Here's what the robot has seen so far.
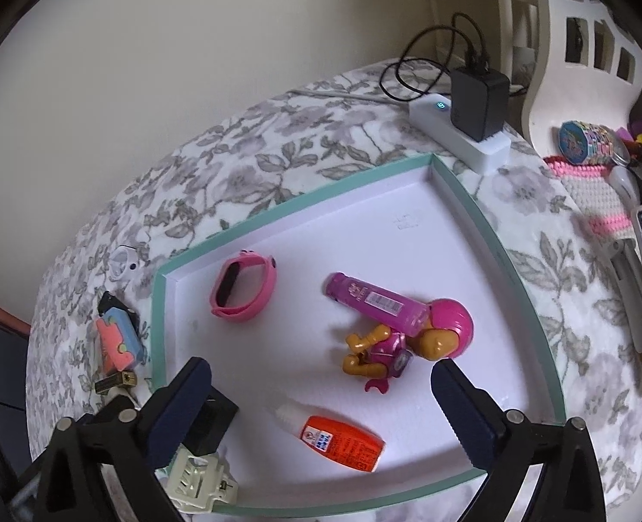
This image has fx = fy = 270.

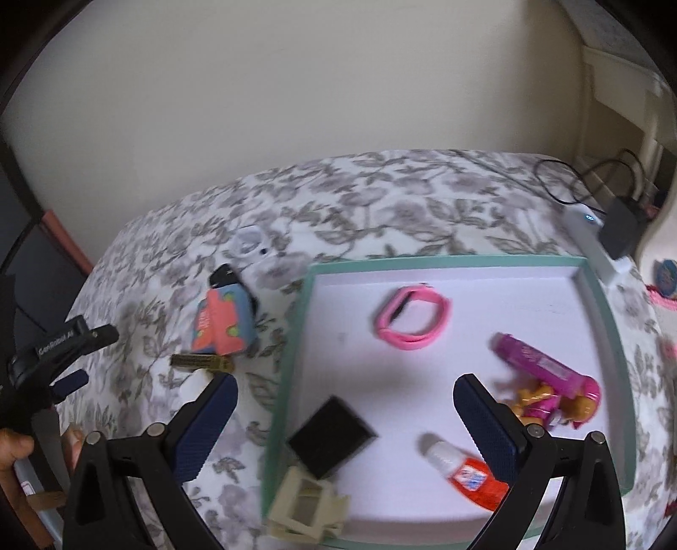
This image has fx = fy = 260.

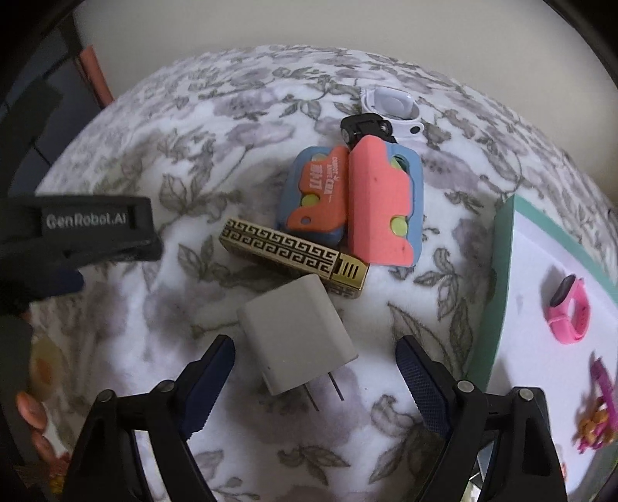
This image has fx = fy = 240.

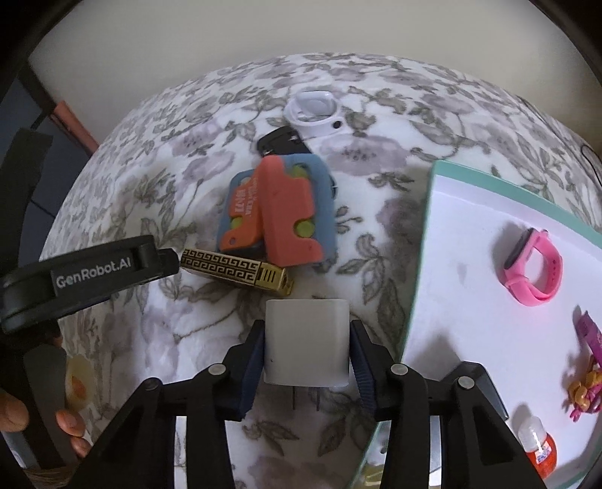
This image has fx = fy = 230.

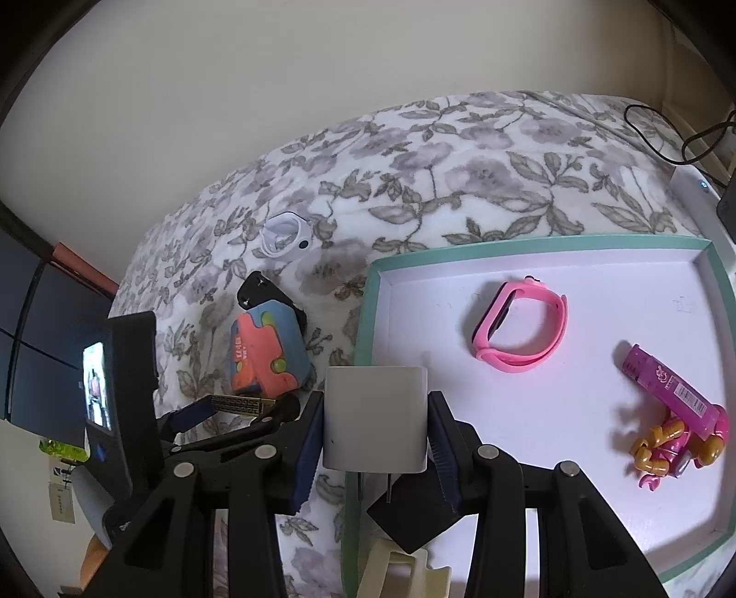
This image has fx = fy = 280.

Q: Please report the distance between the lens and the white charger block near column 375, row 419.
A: 10.5 centimetres
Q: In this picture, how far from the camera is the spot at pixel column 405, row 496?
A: 12.8 centimetres
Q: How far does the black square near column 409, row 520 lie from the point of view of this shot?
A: 12.2 centimetres
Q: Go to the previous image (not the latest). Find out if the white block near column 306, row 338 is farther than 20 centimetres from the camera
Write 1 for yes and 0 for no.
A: 0
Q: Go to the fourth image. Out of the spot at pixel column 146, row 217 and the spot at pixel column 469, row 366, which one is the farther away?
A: The spot at pixel column 146, row 217
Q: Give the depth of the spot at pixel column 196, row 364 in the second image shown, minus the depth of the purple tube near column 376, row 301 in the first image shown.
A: 7.2 centimetres
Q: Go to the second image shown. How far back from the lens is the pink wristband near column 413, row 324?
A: 22.1 centimetres
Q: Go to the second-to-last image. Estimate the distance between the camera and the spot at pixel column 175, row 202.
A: 20.5 centimetres
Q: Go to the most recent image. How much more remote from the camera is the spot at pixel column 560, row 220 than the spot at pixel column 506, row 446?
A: 3.7 centimetres
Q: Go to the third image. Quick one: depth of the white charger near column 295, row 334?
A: 9.6 centimetres
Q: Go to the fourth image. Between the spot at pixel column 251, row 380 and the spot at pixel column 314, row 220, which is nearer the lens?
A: The spot at pixel column 251, row 380
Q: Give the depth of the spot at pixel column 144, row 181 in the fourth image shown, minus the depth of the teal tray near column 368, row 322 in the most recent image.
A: 5.7 centimetres
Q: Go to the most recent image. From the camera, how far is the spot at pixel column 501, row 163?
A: 22.0 centimetres
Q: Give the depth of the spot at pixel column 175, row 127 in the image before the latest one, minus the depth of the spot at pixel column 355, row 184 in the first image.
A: 6.3 centimetres
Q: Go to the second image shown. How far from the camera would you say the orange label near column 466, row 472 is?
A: 12.6 centimetres
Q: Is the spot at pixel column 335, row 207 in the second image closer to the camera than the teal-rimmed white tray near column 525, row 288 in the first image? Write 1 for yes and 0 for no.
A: 0
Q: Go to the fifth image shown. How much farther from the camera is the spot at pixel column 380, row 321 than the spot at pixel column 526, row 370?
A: 4.8 centimetres
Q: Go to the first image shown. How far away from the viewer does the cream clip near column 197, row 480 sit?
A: 13.1 centimetres
